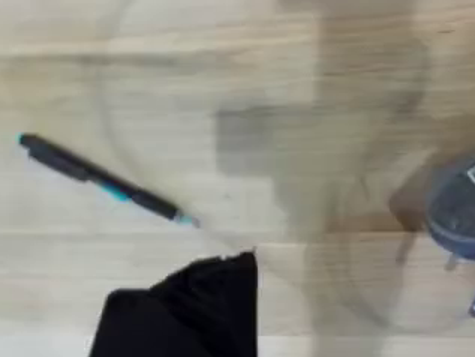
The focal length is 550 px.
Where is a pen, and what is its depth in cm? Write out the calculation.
Pixel: (48, 153)
Edge pixels: (20, 140), (189, 224)
Apparent size = √((189 - 20)² + (224 - 140)²) = 189 px
Actual size ≈ 14.1 cm
Depth = focal length × actual size / apparent size = 550 × 14.1 / 189 = 41.0 cm
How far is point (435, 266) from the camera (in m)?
0.432
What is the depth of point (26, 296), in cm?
45.7
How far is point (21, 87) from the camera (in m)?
0.406
